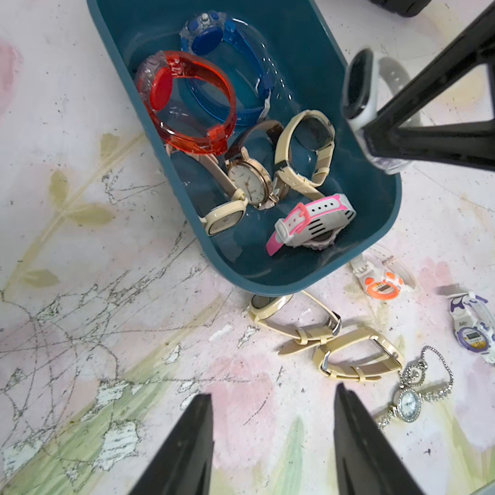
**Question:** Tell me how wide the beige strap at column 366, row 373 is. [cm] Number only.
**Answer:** 4.1

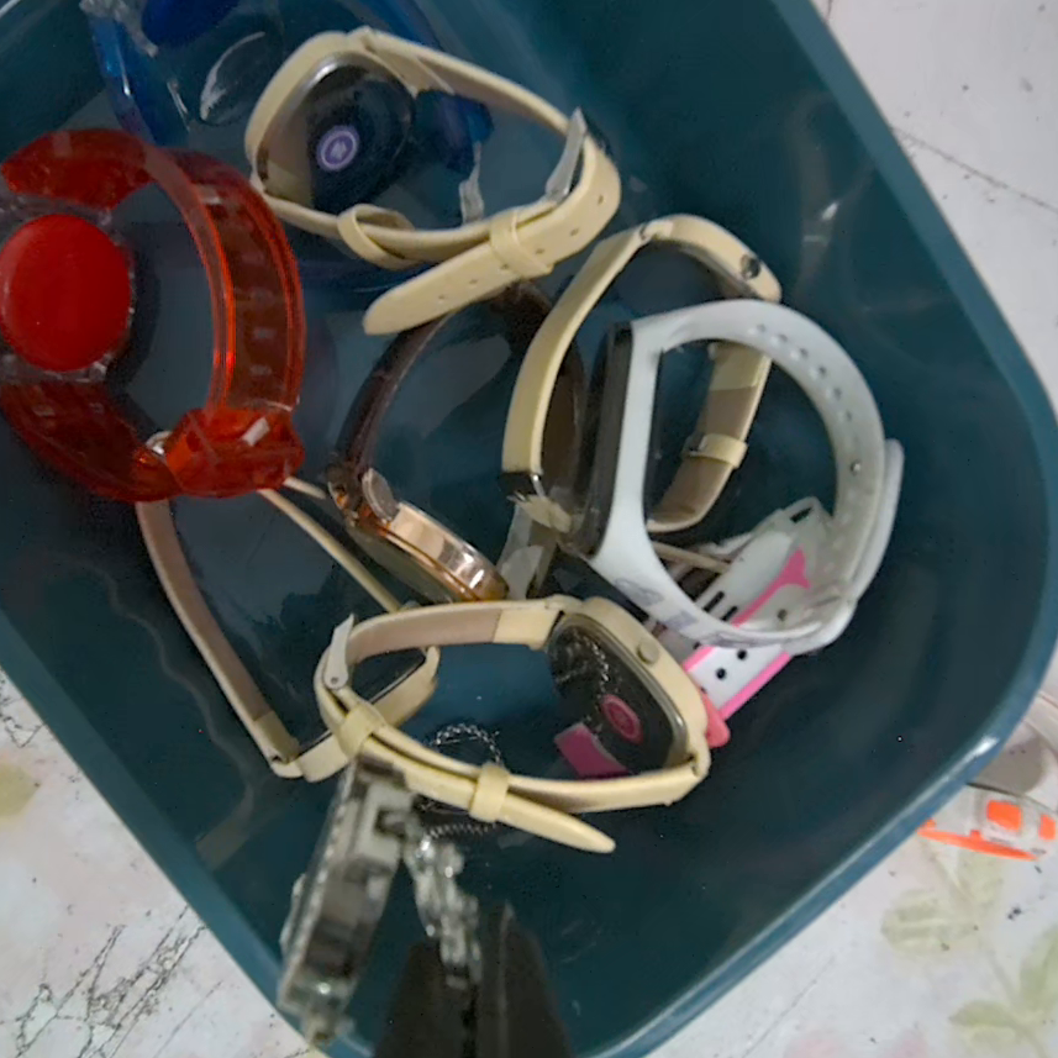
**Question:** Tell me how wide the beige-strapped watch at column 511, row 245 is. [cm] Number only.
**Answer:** 4.7

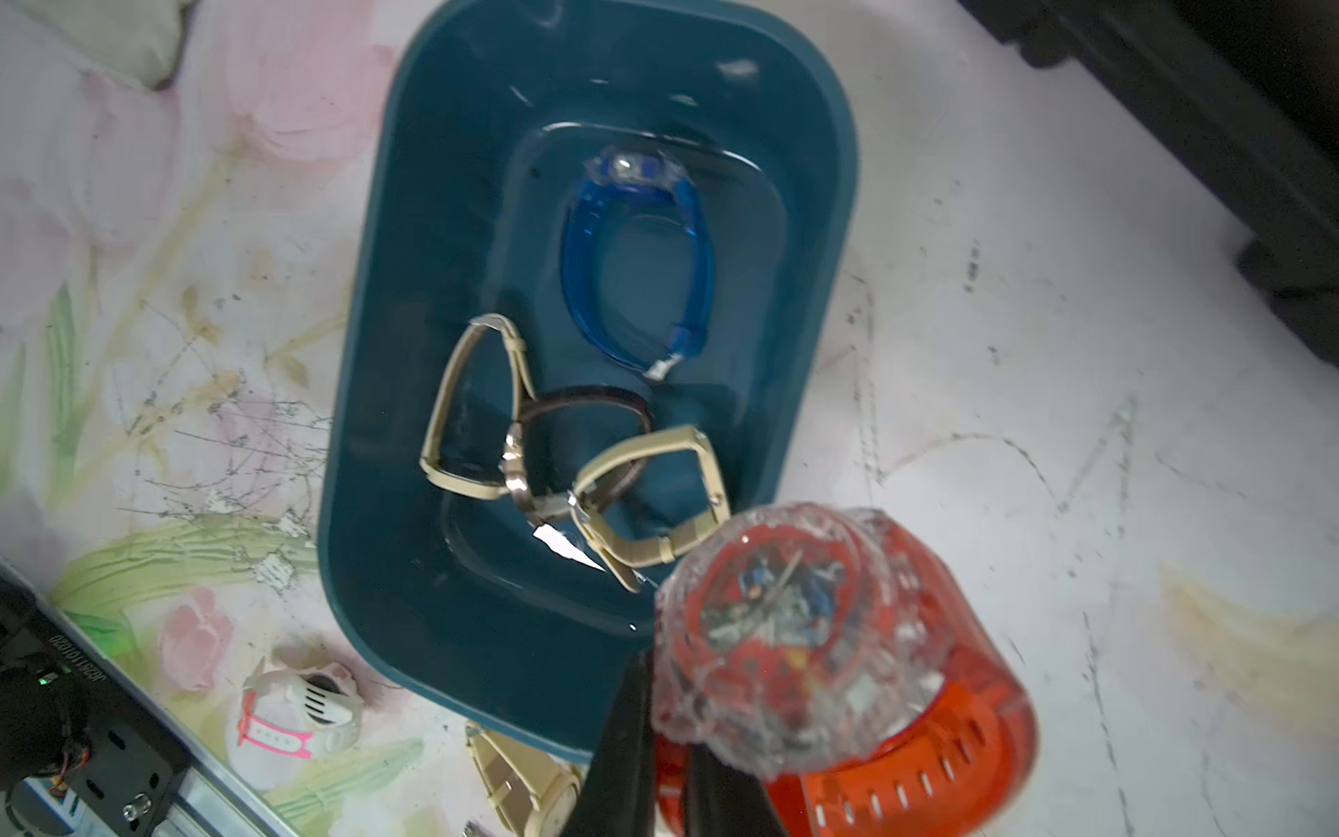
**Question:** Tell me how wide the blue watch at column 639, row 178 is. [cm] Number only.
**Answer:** 6.9

